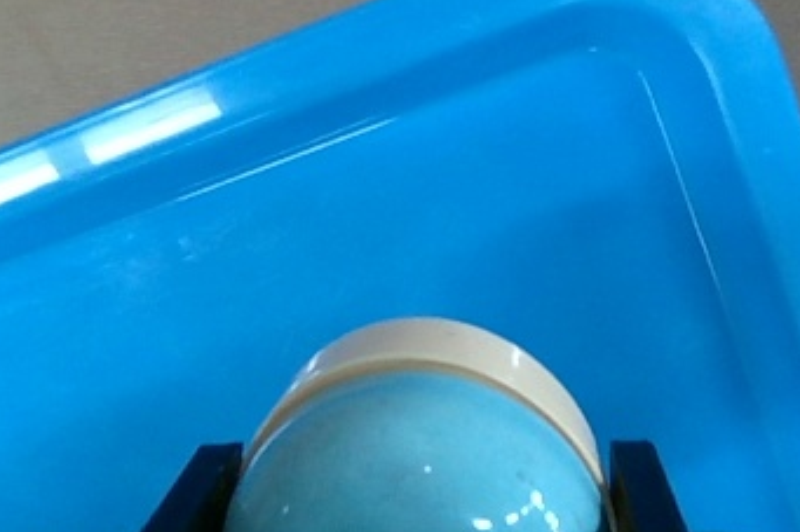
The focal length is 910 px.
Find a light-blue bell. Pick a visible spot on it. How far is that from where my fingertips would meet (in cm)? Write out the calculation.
Where the fingertips would meet: at (424, 479), depth ≈ 16.4 cm
Light-blue bell: at (423, 523), depth ≈ 11.8 cm
Forward = object depth - fingertip depth = 11.8 - 16.4 = -4.6 cm
Right of the fingertips ≈ 0.3 cm
Down from the fingertips ≈ -1.1 cm
Straight-line distance = √(forward² + right² + down²) = √((-4.6)² + 0.3² + (-1.1)²) = 4.7 cm
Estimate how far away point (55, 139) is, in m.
0.181
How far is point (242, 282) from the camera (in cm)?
21.6
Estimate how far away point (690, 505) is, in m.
0.214
